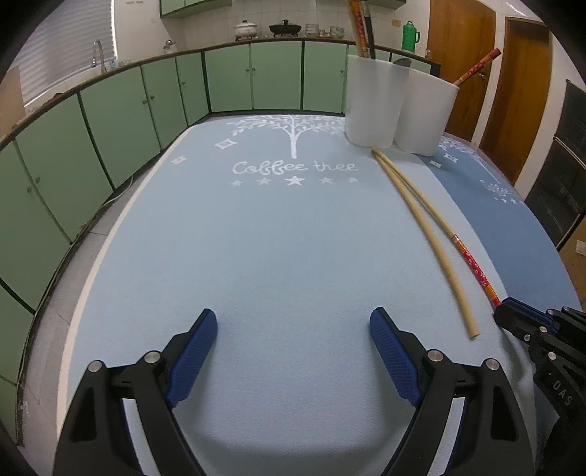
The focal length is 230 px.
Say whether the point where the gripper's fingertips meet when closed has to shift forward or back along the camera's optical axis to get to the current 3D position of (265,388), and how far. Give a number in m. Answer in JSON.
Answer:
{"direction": "back", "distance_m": 0.034}

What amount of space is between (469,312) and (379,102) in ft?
0.79

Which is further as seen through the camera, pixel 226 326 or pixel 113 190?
pixel 113 190

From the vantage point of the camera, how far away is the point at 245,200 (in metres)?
0.19

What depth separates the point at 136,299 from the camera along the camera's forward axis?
0.407 feet

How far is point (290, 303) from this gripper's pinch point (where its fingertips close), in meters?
0.004

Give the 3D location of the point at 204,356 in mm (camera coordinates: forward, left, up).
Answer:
(95, 43, -53)

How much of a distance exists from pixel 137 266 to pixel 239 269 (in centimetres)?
8.3

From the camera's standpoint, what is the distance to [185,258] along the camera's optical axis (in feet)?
0.48

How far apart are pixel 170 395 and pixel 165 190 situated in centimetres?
20.5

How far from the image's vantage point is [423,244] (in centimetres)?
15.8

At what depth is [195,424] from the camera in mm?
80

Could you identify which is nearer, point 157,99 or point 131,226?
point 131,226

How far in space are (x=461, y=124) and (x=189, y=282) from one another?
3.12m

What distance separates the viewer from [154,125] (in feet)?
3.82

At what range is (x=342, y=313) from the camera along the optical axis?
0.12 metres

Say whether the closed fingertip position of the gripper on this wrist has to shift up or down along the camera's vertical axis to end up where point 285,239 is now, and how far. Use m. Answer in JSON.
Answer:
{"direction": "up", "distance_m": 0.042}

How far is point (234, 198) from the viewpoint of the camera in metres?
0.19

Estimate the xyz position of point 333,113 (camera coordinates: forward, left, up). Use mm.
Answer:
(1764, -373, 1236)

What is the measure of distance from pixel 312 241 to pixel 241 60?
84.90 inches

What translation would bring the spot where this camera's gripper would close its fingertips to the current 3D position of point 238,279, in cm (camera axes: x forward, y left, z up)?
(0.7, 3.4, 1.5)

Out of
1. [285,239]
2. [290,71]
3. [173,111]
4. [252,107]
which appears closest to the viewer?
[285,239]

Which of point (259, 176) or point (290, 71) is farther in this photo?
point (290, 71)

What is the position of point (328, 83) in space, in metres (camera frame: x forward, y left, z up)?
(1.540, -0.305, 1.428)

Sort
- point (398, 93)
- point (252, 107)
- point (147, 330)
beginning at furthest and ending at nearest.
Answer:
1. point (252, 107)
2. point (398, 93)
3. point (147, 330)

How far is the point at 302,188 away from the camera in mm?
200

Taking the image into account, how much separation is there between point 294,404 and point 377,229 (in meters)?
0.14
